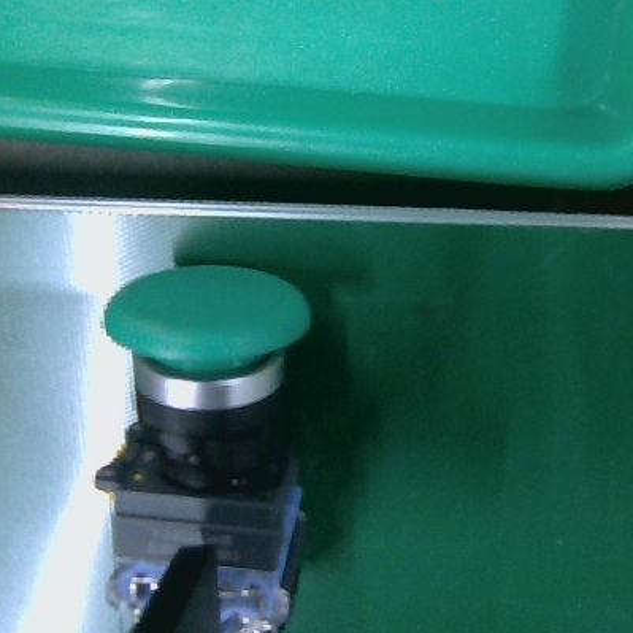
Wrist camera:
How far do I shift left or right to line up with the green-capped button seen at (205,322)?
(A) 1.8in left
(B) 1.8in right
A
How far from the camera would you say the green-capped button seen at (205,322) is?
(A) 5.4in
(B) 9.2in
A
